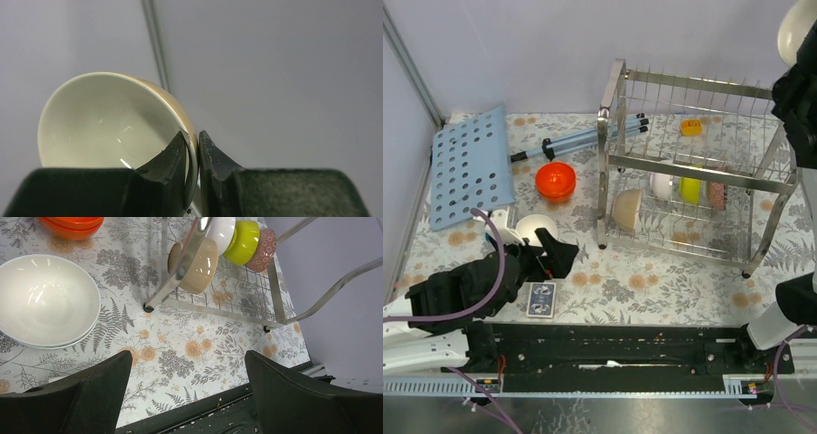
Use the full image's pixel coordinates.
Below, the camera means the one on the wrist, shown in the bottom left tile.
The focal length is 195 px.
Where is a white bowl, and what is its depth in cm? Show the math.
Pixel: (44, 298)
Edge pixels: (50, 255), (50, 349)
Apparent span = 349 - 255 = 94 px
Actual span ~ 12.0 cm
Distance = focal length * actual span / apparent span = 195 * 12.0 / 94 = 24.9 cm
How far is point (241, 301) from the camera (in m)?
0.575
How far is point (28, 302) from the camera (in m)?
0.255
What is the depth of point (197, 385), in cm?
42.0
